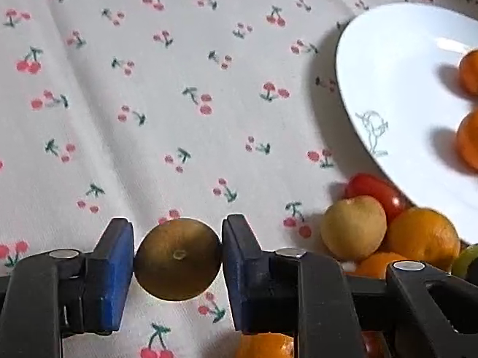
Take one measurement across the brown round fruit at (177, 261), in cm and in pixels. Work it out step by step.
Actual size ≈ 2.4 cm
Opposite edges: (159, 299), (198, 220)
Size in the image = √((198 − 159)² + (299 − 220)²) = 88 px
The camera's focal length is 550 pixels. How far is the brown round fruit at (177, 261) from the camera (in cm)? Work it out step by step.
Distance from the camera = focal length × actual size / size in the image = 550 × 2.4 / 88 = 15.0 cm
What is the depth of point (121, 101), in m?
0.263
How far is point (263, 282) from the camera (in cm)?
10.6
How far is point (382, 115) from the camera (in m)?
0.276
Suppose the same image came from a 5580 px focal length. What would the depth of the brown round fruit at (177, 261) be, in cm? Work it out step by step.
Distance from the camera = focal length × actual size / size in the image = 5580 × 2.4 / 88 = 152.2 cm
